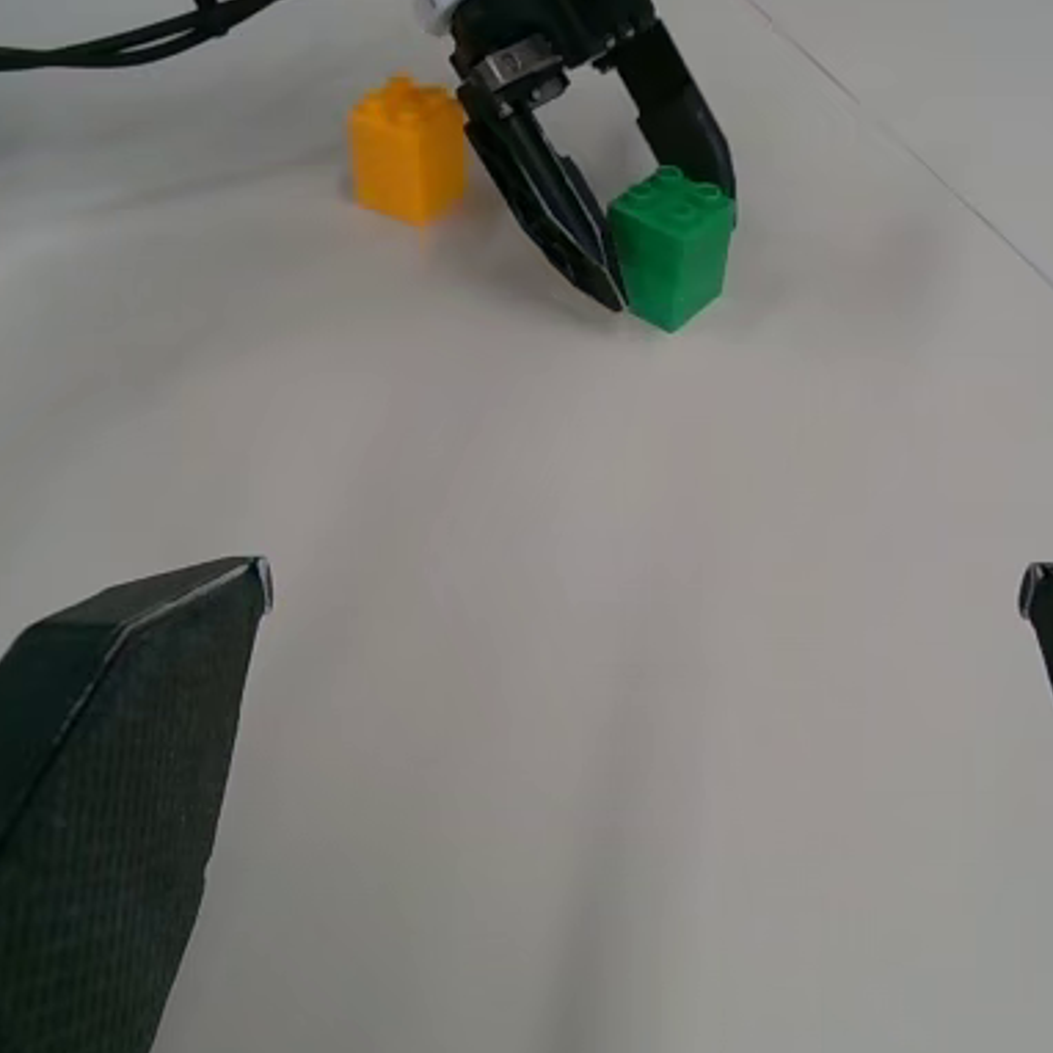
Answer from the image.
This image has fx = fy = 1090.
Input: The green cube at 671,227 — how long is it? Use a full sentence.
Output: Judging from the image, the green cube at 671,227 is about 5.1 cm long.
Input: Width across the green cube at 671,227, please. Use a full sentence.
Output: The span of the green cube at 671,227 from edge to edge is 3.5 cm.
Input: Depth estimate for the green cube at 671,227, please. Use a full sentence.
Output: Looking through the camera, the green cube at 671,227 is about 33.3 cm away.
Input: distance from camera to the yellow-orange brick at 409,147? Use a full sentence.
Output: The yellow-orange brick at 409,147 has a depth from the camera of 36.6 cm.
